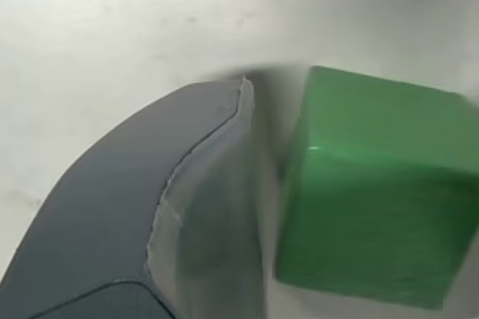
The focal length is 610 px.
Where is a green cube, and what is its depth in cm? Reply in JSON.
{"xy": [384, 191], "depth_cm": 12.4}
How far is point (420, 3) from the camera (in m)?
0.146
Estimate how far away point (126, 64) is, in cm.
16.2
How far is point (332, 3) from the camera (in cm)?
14.8
